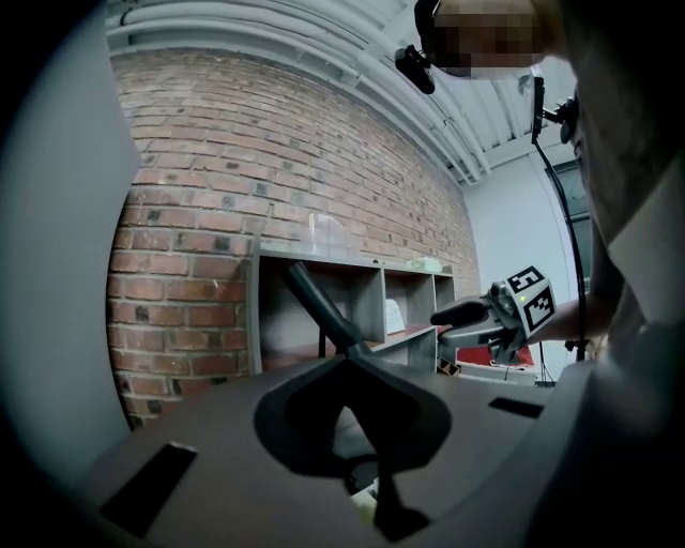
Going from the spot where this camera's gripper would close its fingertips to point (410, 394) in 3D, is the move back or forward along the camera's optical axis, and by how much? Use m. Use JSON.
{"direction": "back", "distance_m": 0.058}

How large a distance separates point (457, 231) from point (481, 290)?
936 millimetres

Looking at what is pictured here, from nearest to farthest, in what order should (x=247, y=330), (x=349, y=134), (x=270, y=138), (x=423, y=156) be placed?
(x=247, y=330) < (x=270, y=138) < (x=349, y=134) < (x=423, y=156)

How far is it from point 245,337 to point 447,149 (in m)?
2.380

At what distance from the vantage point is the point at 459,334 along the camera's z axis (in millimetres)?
200

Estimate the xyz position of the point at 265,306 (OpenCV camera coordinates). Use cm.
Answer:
(-19.1, 8.0, 38.0)

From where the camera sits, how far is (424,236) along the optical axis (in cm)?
89.8

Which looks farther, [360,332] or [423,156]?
[423,156]

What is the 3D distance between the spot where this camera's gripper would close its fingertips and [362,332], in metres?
0.388

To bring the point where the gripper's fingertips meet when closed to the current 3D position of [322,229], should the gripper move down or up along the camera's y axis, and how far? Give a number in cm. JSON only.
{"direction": "up", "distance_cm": 16.1}

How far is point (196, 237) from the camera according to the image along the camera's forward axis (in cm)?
31.4

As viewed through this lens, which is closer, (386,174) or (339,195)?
(339,195)

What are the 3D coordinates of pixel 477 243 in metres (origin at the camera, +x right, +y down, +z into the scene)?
(1.778, -0.412, 1.733)

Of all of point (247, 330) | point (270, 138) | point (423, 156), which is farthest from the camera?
point (423, 156)

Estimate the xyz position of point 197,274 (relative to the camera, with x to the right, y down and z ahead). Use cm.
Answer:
(-34.5, -0.1, 31.0)

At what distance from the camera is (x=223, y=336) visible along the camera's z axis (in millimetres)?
324

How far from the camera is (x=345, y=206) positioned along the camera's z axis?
0.583 m

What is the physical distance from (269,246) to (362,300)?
31.0cm

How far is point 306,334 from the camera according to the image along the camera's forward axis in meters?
0.428

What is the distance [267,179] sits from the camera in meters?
0.429

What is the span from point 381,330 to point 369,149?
0.891m

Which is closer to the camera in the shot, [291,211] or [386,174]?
[291,211]

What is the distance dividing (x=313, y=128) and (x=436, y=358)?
108.8 centimetres

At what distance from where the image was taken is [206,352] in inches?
11.61

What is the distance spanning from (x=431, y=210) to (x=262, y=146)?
1102mm

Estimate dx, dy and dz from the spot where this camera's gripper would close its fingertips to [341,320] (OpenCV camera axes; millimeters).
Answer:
(-8, 24, 158)

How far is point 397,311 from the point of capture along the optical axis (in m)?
0.555
